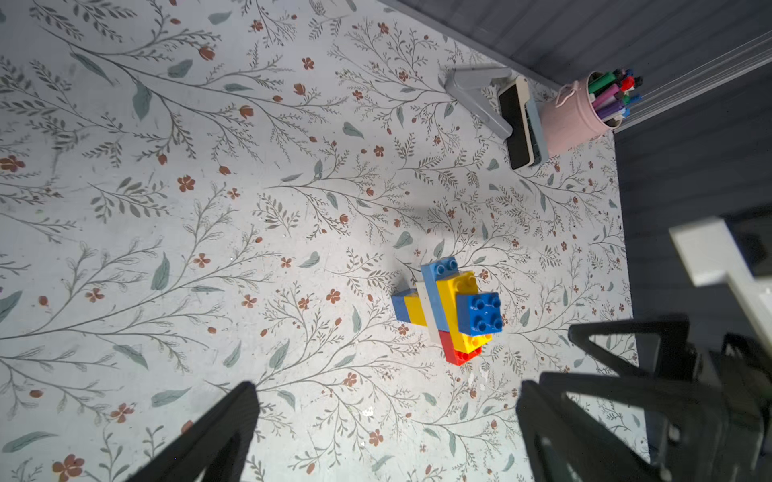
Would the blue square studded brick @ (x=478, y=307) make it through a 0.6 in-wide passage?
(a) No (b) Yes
a
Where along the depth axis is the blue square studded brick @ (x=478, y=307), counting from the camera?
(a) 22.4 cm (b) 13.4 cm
a
